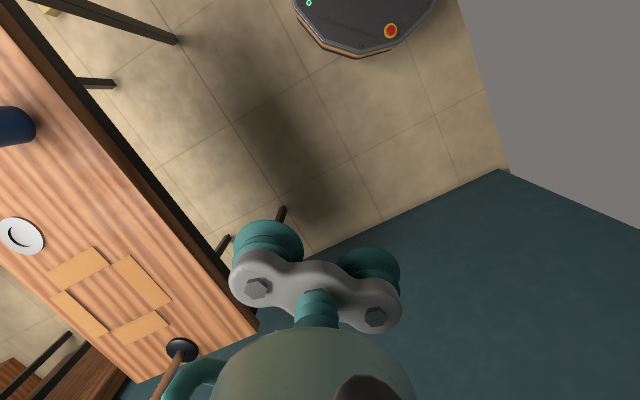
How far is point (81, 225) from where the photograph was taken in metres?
0.638

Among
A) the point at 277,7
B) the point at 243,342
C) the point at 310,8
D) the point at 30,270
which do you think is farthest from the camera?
the point at 243,342

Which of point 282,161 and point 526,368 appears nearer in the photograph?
point 526,368

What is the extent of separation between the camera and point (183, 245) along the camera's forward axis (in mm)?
655

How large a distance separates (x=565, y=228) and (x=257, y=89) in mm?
1340

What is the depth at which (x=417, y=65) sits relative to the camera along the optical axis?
1263mm

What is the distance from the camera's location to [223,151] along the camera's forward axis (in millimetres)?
1418

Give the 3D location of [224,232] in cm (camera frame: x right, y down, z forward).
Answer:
(-55.4, 18.9, 159.1)

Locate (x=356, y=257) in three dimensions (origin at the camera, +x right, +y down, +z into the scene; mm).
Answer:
(17, 26, 126)

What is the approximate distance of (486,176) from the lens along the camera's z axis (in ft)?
4.666

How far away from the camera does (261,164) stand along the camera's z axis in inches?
56.74

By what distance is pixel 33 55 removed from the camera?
52.3 cm

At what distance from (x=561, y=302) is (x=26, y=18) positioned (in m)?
1.407

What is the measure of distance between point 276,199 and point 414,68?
37.02 inches

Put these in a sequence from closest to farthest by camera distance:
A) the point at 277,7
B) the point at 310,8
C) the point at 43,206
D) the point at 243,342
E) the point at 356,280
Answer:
the point at 356,280 → the point at 43,206 → the point at 310,8 → the point at 277,7 → the point at 243,342

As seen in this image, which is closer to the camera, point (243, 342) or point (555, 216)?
point (555, 216)

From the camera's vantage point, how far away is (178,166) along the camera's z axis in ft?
4.757

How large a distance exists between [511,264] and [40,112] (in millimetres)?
1302

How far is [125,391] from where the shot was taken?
4.606ft

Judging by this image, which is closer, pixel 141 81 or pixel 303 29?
pixel 303 29

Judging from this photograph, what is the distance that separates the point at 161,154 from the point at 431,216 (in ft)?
4.652

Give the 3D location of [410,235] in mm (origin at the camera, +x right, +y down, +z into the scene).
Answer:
(435, 171, 1318)

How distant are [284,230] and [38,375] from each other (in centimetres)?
312.6
